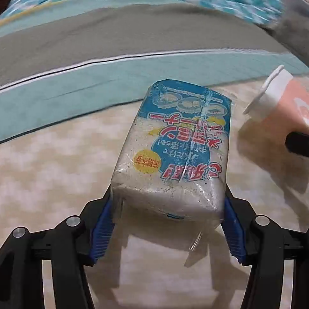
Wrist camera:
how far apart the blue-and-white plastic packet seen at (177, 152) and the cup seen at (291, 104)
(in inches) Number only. 4.2
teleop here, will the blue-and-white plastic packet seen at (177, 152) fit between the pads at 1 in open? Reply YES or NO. NO
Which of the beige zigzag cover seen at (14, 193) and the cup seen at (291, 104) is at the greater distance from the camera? cup
